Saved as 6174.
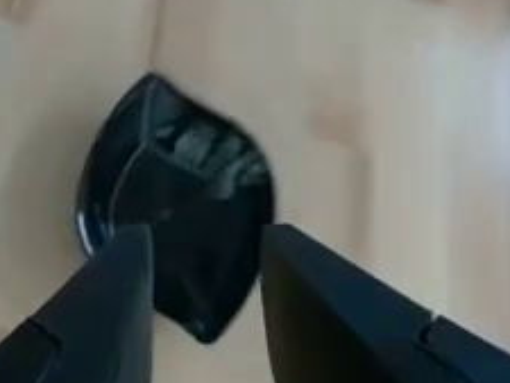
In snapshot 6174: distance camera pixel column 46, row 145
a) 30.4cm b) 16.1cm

a

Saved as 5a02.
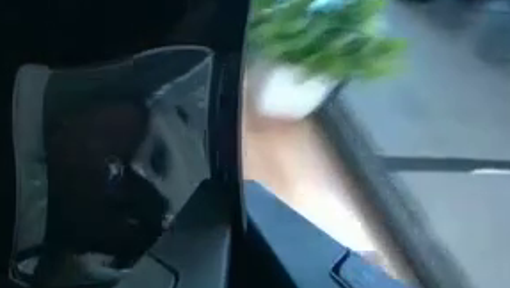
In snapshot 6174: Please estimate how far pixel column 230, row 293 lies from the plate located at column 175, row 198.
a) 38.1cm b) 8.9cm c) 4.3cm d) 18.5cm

c

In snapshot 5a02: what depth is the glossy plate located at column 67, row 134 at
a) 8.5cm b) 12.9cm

b

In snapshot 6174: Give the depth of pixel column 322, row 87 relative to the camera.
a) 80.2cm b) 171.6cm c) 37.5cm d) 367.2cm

c

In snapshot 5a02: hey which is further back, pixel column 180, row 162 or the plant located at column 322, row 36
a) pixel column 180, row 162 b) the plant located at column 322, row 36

b

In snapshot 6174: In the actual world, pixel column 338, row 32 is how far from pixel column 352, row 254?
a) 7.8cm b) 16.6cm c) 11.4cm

c

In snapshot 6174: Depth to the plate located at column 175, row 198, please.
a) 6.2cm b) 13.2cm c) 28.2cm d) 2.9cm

c

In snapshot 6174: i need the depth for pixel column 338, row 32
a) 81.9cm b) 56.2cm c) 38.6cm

c

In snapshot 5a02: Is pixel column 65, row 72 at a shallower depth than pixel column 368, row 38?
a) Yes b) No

a

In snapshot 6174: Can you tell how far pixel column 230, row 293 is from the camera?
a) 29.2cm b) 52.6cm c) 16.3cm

a

